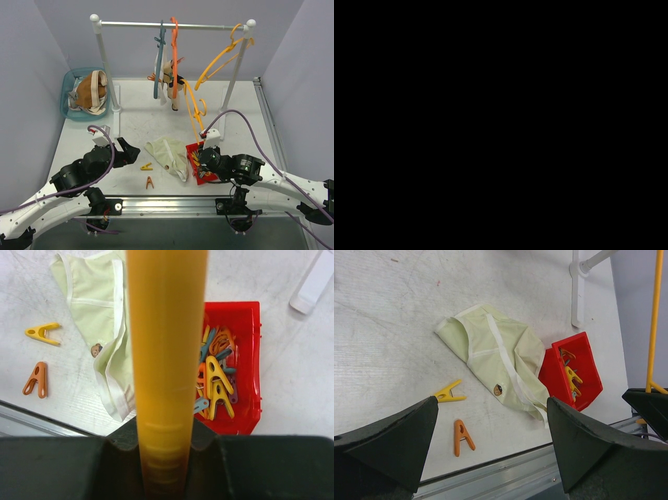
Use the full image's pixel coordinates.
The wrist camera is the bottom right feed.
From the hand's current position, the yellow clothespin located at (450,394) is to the left.
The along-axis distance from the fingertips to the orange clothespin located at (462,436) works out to 0.055 meters.
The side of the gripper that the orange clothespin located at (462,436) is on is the left.
